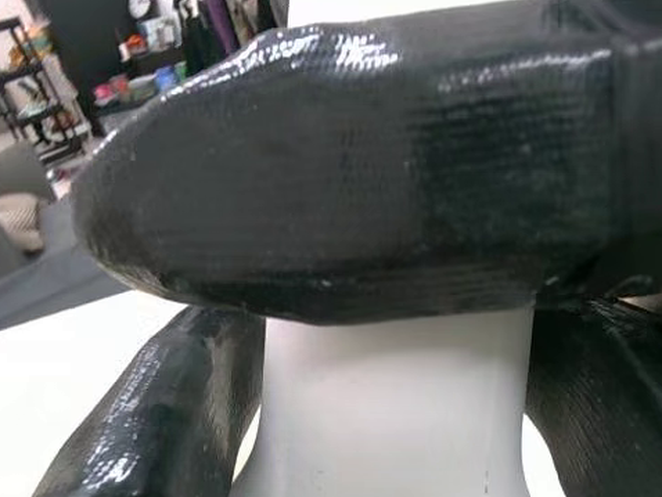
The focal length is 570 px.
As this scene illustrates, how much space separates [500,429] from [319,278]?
0.033m

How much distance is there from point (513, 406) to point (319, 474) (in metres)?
0.026

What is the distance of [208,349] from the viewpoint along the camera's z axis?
74 mm

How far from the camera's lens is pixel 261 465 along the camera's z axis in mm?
76

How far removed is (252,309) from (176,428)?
0.056ft

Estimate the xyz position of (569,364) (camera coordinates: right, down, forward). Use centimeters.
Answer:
(3.2, 1.5, 7.3)

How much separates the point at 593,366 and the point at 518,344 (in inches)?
0.42

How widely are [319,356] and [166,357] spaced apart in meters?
0.019

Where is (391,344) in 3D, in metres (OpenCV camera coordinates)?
(0.007, 0.011, 0.063)

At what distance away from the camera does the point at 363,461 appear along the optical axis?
0.222 feet

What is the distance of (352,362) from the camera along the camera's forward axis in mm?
65

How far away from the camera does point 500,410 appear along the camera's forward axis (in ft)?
0.224

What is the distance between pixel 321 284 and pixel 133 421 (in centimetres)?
2.6

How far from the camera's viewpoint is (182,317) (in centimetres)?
8.0

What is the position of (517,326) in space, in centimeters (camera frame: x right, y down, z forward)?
(2.2, 0.9, 6.6)

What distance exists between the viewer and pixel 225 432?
7.5 cm

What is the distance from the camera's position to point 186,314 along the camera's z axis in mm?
80

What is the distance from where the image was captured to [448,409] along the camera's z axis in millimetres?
66
